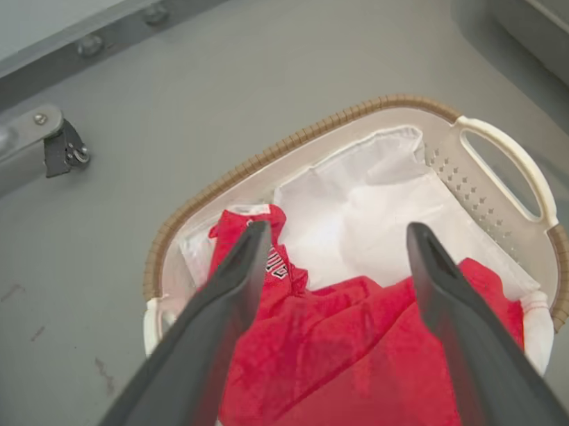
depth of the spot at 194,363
6.7 cm.
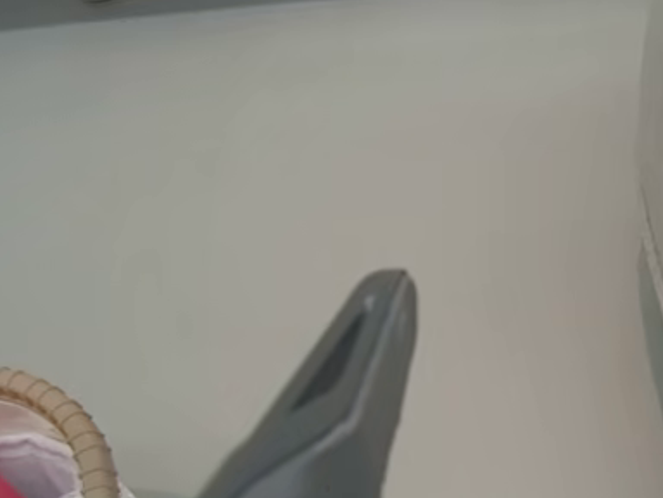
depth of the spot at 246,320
52.0 cm.
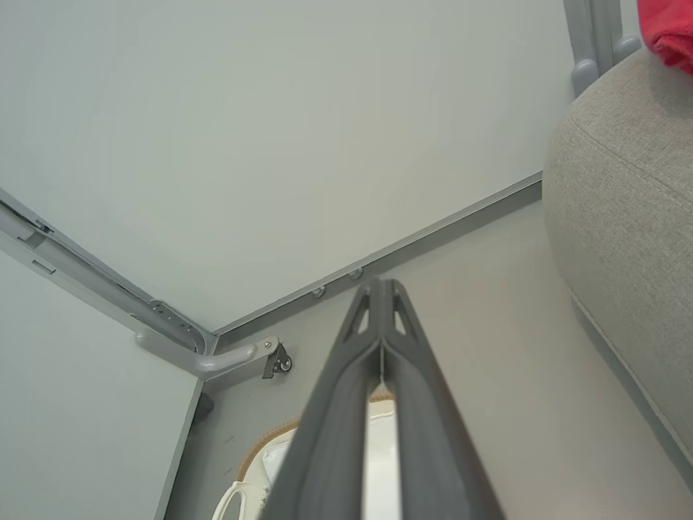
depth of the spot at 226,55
52.1 cm.
